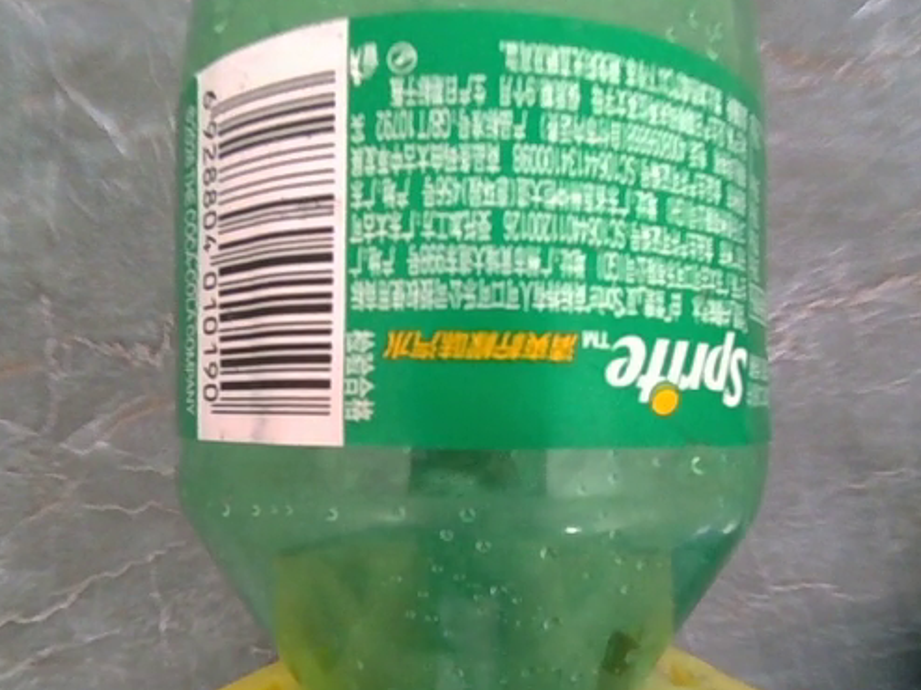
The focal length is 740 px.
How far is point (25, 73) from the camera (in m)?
0.122
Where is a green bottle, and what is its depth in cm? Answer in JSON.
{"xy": [470, 284], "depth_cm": 5.3}
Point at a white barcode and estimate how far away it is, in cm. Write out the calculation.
Pixel: (273, 97)
Edges: (272, 38), (272, 442)
Span in pixels = 442 - 38 = 404 px
Real span: about 3.2 cm
Depth = focal length * real span / span in pixels = 740 * 3.2 / 404 = 5.9 cm
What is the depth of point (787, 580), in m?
0.129
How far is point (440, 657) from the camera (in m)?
0.061
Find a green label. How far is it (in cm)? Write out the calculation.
Pixel: (474, 232)
Edges: (474, 12), (474, 448)
Span in pixels = 448 - 12 = 436 px
Real span: about 3.2 cm
Depth = focal length * real span / span in pixels = 740 * 3.2 / 436 = 5.4 cm
